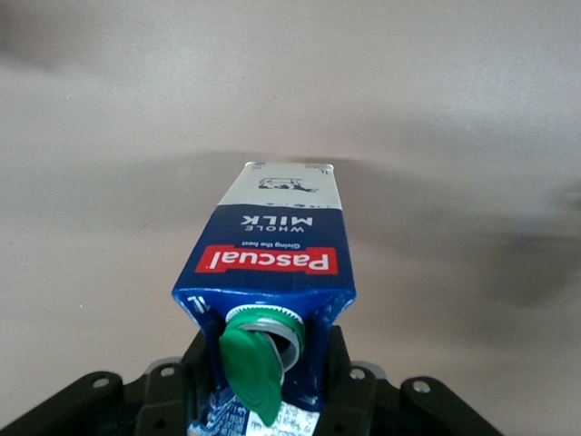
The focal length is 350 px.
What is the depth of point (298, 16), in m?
0.349
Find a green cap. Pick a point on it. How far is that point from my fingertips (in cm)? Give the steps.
Where the fingertips would meet: pixel (271, 355), depth ≈ 16.4 cm
Green cap: pixel (252, 363), depth ≈ 11.8 cm
Ahead = object depth - fingertip depth = 11.8 - 16.4 = -4.6 cm
Right of the fingertips ≈ -0.3 cm
Down from the fingertips ≈ -1.4 cm
Straight-line distance = √(ahead² + right² + down²) = √((-4.6)² + (-0.3)² + (-1.4)²) = 4.8 cm
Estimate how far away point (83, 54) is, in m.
0.362
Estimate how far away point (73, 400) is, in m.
0.098
